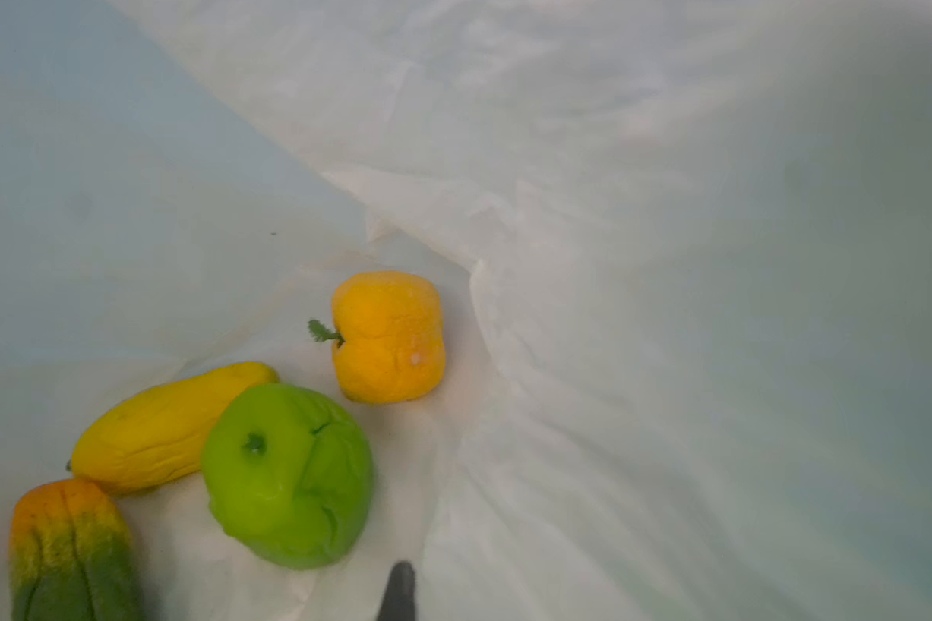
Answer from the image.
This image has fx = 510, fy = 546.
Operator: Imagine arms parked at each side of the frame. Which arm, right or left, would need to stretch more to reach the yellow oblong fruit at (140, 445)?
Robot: Right
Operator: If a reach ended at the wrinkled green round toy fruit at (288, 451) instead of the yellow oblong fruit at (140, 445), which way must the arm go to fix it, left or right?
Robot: Left
